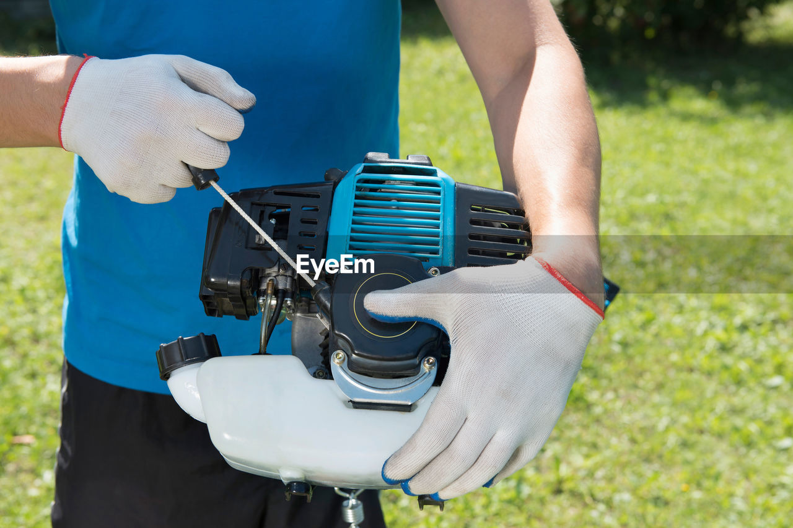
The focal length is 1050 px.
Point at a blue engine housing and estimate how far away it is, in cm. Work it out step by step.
Position in the image: (394, 213)
Endpoints: (331, 210), (455, 216)
Apparent size = sqrt((455 - 331)^2 + (216 - 210)^2) = 124 px
True size: about 8.8 cm
Depth = focal length * true size / apparent size = 1050 * 8.8 / 124 = 74.5 cm
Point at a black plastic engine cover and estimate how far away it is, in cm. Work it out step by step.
Position in the image: (253, 253)
Endpoints: (201, 299), (331, 181)
Apparent size = sqrt((331 - 201)^2 + (299 - 181)^2) = 176 px
True size: about 12.4 cm
Depth = focal length * true size / apparent size = 1050 * 12.4 / 176 = 74.0 cm
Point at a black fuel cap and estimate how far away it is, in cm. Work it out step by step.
Position in the image: (186, 353)
Endpoints: (157, 364), (217, 341)
Apparent size = sqrt((217 - 157)^2 + (364 - 341)^2) = 64 px
True size: about 4.5 cm
Depth = focal length * true size / apparent size = 1050 * 4.5 / 64 = 73.8 cm
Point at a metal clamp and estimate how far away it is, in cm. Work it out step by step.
Position in the image: (382, 384)
Endpoints: (333, 379), (430, 386)
Apparent size = sqrt((430 - 333)^2 + (386 - 379)^2) = 97 px
True size: about 6.4 cm
Depth = focal length * true size / apparent size = 1050 * 6.4 / 97 = 69.3 cm
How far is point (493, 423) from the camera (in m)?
0.685
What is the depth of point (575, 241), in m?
0.740
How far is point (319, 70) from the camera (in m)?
0.853
